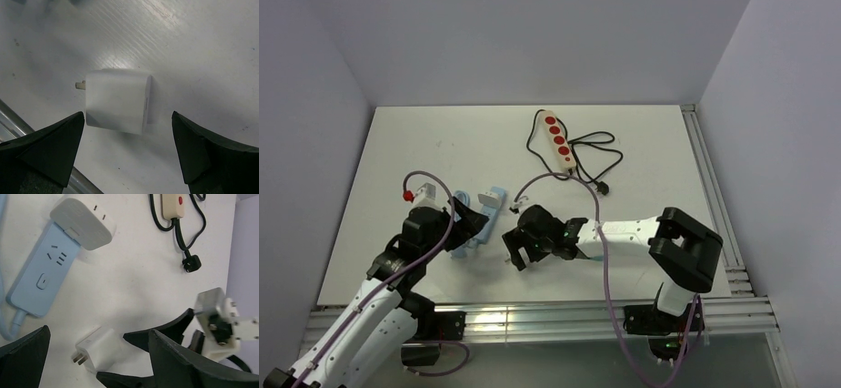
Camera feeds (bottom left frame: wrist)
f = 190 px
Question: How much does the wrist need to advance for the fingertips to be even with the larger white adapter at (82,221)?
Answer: Looks like 4.7 inches.

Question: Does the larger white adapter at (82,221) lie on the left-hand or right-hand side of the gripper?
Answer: Left, judging by the image.

